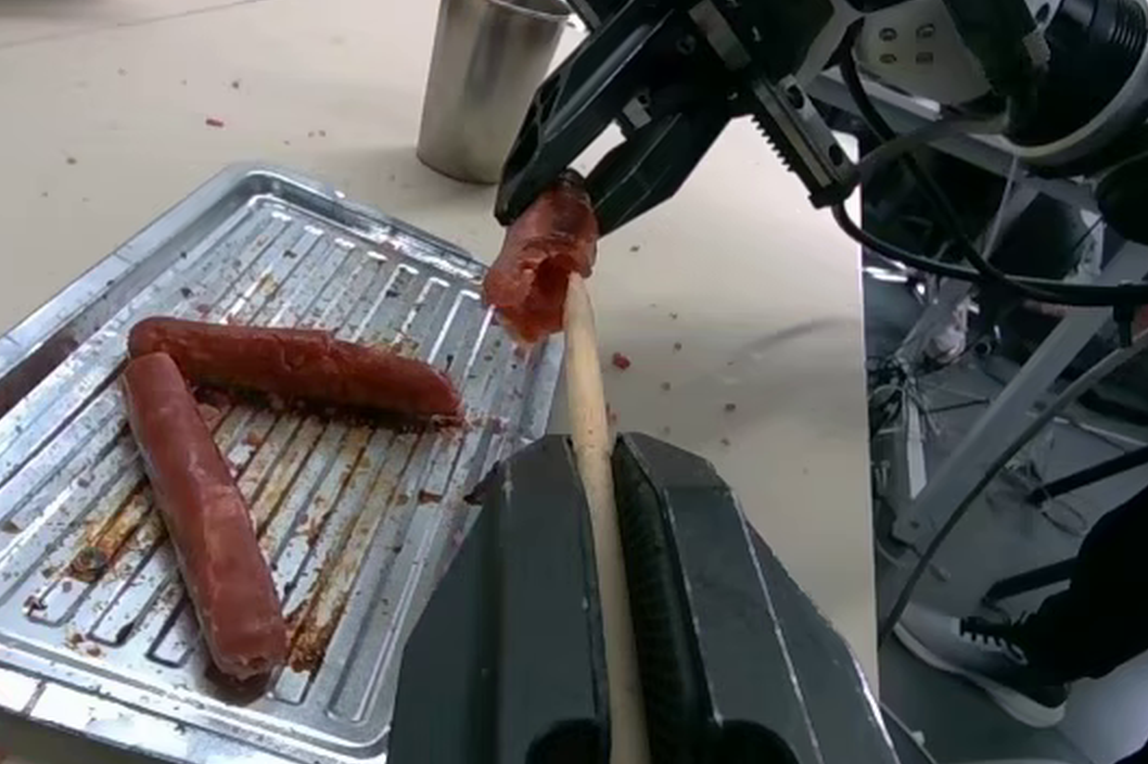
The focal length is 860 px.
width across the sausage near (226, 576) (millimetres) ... 16
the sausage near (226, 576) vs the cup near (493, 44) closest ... sausage
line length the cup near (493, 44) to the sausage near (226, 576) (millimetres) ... 291
